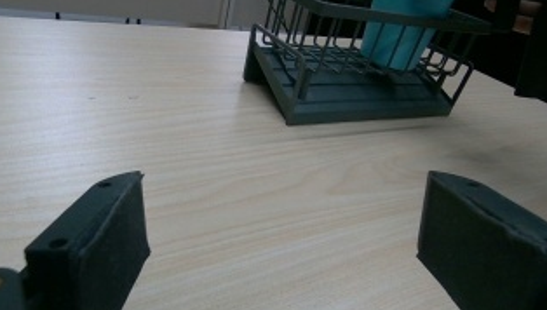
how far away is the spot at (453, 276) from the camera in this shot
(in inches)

About 3.5 in

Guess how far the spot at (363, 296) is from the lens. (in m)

About 0.197 m

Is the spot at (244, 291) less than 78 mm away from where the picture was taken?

No

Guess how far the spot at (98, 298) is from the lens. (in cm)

About 6.8 cm

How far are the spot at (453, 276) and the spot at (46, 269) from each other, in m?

About 0.086 m

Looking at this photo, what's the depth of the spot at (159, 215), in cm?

About 20.8 cm

